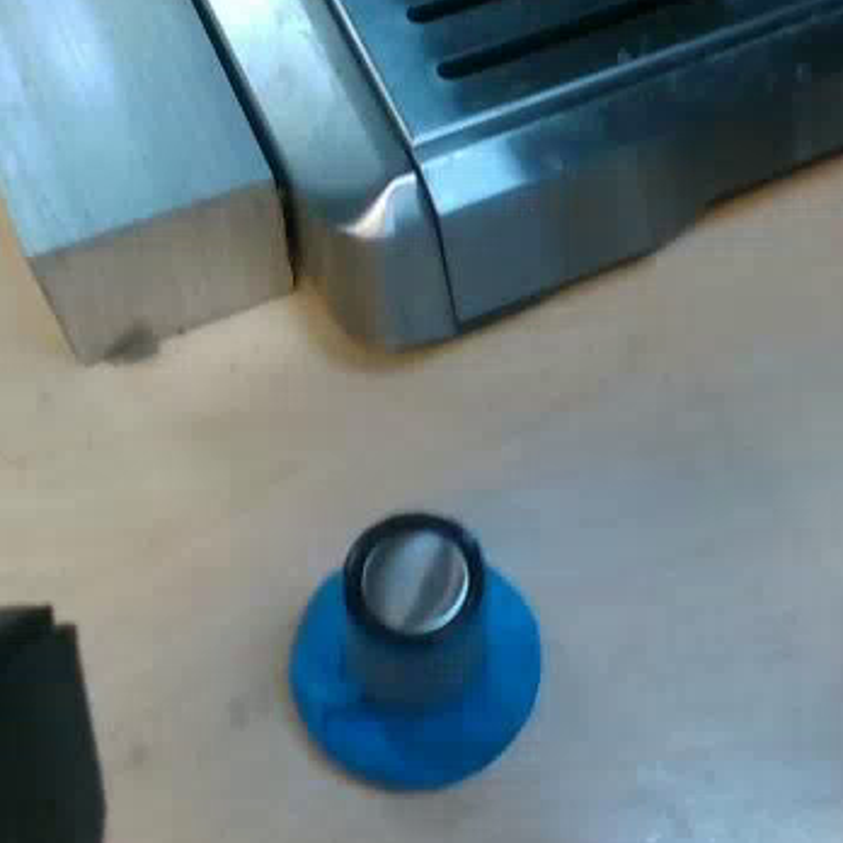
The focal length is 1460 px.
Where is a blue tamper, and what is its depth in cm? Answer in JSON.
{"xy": [417, 643], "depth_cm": 24.1}
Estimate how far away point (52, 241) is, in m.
0.288
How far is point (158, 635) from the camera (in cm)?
30.8
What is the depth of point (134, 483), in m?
0.322
